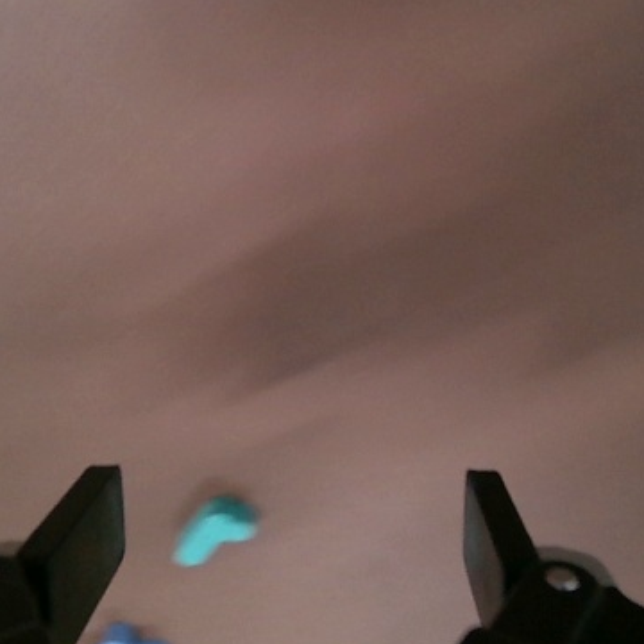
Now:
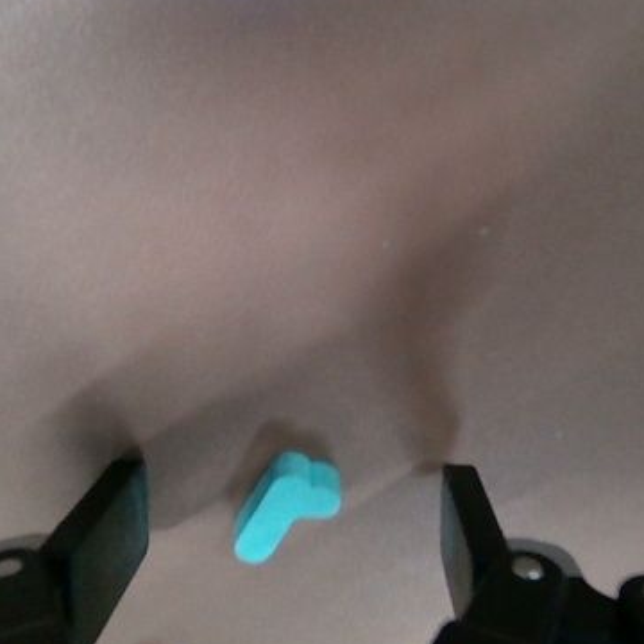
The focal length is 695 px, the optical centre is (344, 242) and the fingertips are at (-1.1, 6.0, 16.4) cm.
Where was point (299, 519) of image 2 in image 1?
[224, 540]
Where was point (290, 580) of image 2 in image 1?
[213, 577]
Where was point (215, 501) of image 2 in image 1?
[158, 526]
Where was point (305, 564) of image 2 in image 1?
[227, 568]
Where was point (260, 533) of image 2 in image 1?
[192, 547]
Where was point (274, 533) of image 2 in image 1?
[203, 548]
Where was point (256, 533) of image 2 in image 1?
[189, 547]
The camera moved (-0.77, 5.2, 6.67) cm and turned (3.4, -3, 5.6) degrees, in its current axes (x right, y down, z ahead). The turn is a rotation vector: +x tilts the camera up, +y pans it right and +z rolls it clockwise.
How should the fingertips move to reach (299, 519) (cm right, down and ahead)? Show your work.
Match in image 1: (224, 540)
Lens distortion: small
With the camera's turn undone = (224, 540) rotated by (-3.4, 3, -5.6) degrees = (291, 597)
Shift in y = 597 - 519 = 78 px
Pixels from centre = 597 - 242 = 355 px
Depth = (focal length * move down - pixels from centre * move ahead) / shift = (695 * 5.2 - 355 * 6.67) / 78 = (3614 - 2367.85) / 78 = 1246.15 / 78 = 16.0 cm
Right of the camera = (x - centre x) * depth / focal length = (299 - 344) * 16.0 / 695 = -1.0 cm
Down from the camera = (y - centre y) * depth / focal length = (519 - 242) * 16.0 / 695 = 6.4 cm
Offset = (right, down, depth) - fingertips = (-1.0, 6.4, 16.0) - (-1.1, 6.0, 16.4) = (0.1, 0.4, -0.4) cm
Between the fingers? yes
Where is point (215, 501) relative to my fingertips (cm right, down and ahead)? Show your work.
Match in image 1: (158, 526)
Lens distortion: small
With the camera's turn undone = (158, 526) rotated by (-3.4, 3, -5.6) degrees = (223, 587)
Shift in y = 587 - 501 = 86 px
Pixels from centre = 587 - 242 = 345 px
Depth = (focal length * move down - pixels from centre * move ahead) / shift = (695 * 5.2 - 345 * 6.67) / 86 = (3614 - 2301.15) / 86 = 1312.85 / 86 = 15.3 cm
Right of the camera = (x - centre x) * depth / focal length = (215 - 344) * 15.3 / 695 = -2.8 cm
Down from the camera = (y - centre y) * depth / focal length = (501 - 242) * 15.3 / 695 = 5.7 cm
Offset = (right, down, depth) - fingertips = (-2.8, 5.7, 15.3) - (-1.1, 6.0, 16.4) = (-1.7, -0.3, -1.1) cm
Between the fingers? yes
